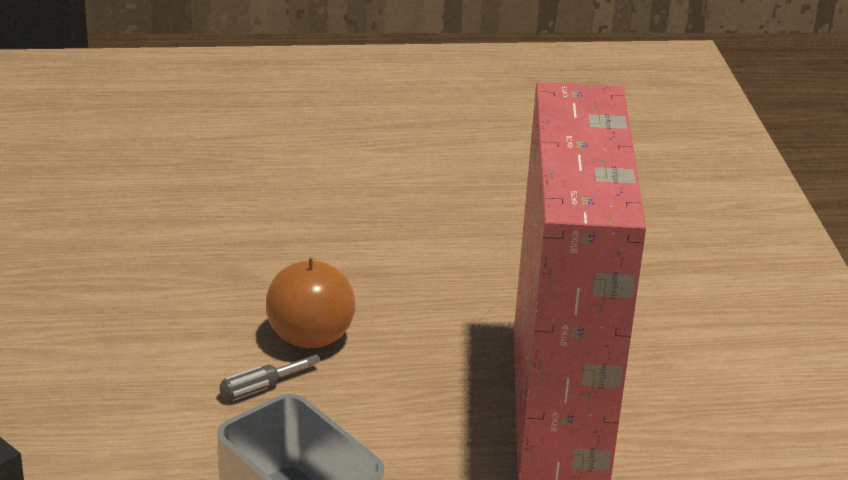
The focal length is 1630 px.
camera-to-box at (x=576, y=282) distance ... 98.2 cm
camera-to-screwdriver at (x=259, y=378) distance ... 114.1 cm
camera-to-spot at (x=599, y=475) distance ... 106.4 cm
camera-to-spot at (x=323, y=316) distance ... 116.1 cm
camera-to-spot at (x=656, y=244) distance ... 133.4 cm
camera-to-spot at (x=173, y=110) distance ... 148.9 cm
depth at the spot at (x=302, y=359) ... 116.6 cm
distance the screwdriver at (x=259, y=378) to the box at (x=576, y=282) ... 27.1 cm
